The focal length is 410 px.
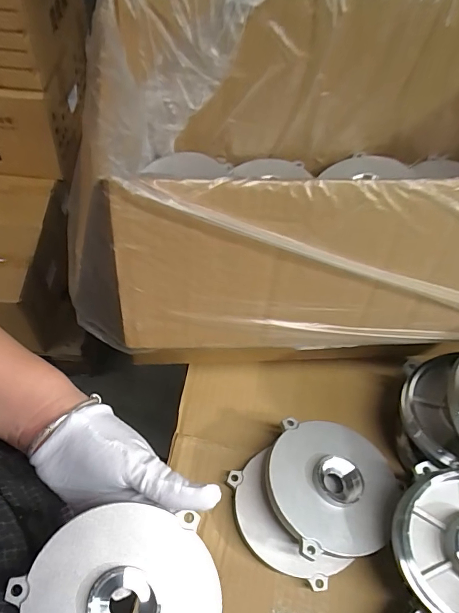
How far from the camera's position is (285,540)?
317mm

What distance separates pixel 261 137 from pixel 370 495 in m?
0.400

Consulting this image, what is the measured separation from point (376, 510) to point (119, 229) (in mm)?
288

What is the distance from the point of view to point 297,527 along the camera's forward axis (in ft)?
0.966

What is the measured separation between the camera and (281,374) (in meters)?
0.438

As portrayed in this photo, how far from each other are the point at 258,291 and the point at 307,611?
263 mm

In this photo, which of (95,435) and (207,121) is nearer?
(95,435)

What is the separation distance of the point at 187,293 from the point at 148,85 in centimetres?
25.8

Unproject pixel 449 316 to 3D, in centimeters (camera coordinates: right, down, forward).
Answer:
(16.8, 1.5, 35.3)

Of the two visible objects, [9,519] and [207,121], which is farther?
[207,121]

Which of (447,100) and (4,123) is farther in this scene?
(4,123)

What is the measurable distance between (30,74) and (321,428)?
0.987 m

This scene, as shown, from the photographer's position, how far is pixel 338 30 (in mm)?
466

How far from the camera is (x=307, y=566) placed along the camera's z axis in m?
0.306

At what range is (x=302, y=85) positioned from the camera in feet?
1.650

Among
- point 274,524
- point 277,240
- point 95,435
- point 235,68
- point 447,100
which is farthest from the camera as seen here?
point 447,100

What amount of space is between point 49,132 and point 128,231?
943 mm

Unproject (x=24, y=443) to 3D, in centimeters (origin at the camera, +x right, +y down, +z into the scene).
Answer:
(-14.0, 9.4, 25.4)

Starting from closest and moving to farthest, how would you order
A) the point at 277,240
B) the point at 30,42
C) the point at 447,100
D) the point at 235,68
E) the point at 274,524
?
the point at 277,240, the point at 274,524, the point at 235,68, the point at 447,100, the point at 30,42

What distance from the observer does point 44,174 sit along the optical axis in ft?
3.751

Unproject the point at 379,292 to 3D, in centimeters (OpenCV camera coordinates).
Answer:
(10.5, -0.4, 32.3)

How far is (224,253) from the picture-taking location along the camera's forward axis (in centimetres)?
28.8

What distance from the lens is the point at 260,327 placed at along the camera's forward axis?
0.325 m
